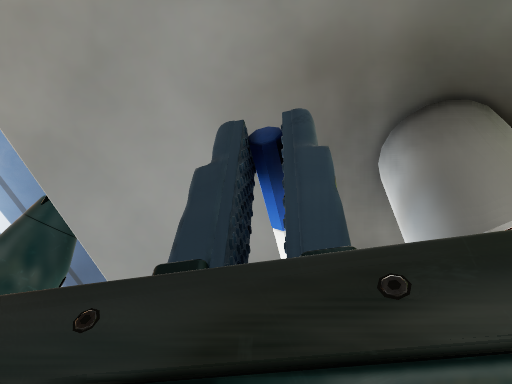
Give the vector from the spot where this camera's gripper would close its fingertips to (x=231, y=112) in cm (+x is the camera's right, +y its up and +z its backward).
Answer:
(-1.8, 2.1, -5.6)

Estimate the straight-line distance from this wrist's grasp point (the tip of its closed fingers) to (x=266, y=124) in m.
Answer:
0.062

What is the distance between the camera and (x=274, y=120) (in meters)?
0.209

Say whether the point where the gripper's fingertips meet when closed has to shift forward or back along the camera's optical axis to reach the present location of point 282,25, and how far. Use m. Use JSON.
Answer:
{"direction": "forward", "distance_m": 0.029}

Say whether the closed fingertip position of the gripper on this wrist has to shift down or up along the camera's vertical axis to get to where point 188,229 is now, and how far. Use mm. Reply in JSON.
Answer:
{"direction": "down", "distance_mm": 30}

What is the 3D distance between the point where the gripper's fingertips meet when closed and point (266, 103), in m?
0.058

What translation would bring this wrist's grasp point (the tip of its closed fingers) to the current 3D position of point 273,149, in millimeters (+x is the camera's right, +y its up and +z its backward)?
(2, -6, 12)

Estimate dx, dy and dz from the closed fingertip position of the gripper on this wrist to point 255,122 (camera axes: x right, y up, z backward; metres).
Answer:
(-0.005, 0.016, -0.059)

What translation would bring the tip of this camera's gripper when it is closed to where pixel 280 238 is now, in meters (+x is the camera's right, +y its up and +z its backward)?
(0.006, -0.040, -0.015)

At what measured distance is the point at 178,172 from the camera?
0.760 feet

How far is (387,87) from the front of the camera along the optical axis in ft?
0.643

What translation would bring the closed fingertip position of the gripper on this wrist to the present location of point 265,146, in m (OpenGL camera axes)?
(-0.001, -0.005, 0.013)

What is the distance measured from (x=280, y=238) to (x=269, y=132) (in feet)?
0.156

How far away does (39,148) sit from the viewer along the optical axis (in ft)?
0.739

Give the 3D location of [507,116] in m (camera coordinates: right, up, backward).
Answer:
(0.130, 0.039, -0.203)

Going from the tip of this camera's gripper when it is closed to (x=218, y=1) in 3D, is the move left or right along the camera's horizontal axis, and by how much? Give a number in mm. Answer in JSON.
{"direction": "left", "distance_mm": 21}

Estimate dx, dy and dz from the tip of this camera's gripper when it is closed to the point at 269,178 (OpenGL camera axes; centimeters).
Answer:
(0.0, -1.6, 0.5)

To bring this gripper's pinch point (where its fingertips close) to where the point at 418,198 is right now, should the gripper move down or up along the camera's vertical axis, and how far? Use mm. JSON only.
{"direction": "down", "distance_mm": 24}
